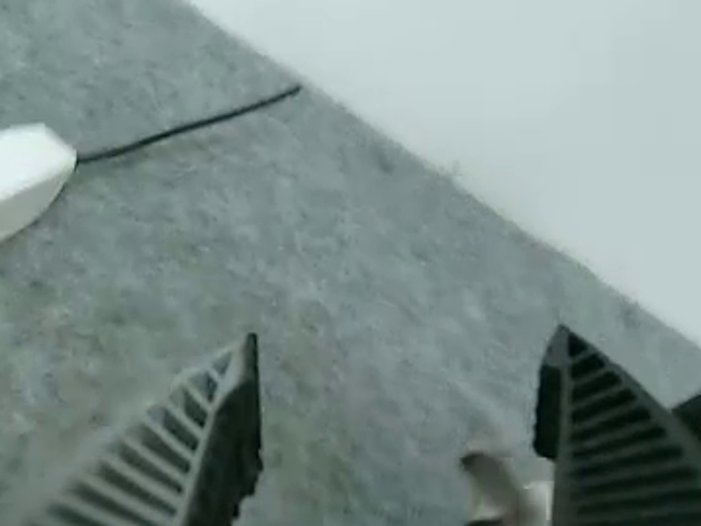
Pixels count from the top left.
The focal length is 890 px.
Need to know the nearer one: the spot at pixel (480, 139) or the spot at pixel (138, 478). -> The spot at pixel (138, 478).
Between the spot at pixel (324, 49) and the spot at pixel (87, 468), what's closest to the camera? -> The spot at pixel (87, 468).
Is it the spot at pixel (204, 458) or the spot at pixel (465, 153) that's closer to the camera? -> The spot at pixel (204, 458).
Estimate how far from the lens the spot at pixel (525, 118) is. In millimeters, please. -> Roughly 480 mm.
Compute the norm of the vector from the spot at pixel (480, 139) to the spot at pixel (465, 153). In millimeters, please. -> Roughly 12 mm.
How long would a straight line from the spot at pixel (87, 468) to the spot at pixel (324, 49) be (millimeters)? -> Roughly 405 mm.
